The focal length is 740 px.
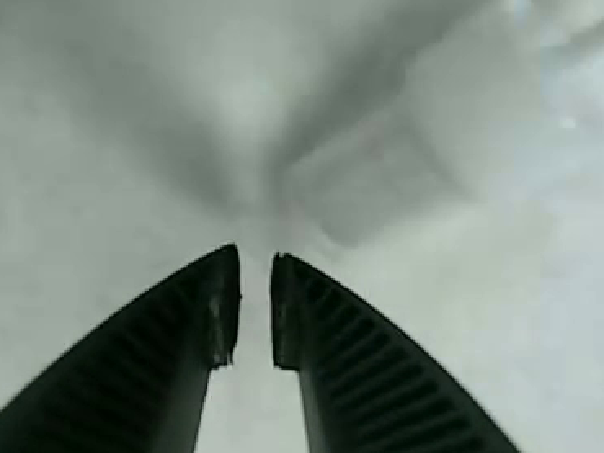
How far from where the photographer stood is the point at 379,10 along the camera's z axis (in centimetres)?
14.1

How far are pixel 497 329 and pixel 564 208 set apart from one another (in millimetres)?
36

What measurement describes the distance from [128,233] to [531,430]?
114mm

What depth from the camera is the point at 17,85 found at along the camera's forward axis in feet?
0.509

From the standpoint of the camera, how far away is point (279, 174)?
6.40 inches

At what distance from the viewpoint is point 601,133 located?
0.147 metres

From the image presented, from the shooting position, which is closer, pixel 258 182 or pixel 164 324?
pixel 164 324

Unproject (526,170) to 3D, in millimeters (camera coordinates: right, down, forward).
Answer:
(45, -11, 152)

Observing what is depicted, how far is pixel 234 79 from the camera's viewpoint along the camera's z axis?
0.153 meters

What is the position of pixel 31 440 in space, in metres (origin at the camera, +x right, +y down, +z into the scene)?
(-0.033, 0.026, 0.091)

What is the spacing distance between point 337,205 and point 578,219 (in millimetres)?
51

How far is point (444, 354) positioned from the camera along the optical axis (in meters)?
0.184

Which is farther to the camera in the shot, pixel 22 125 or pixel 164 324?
pixel 22 125

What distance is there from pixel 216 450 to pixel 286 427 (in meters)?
0.024

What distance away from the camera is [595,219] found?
0.526 ft

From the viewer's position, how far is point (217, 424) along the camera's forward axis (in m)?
0.209

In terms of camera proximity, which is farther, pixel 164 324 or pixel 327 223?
pixel 327 223

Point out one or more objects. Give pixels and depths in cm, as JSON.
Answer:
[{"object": "white counter", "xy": [4, 4], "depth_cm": 14.5}]
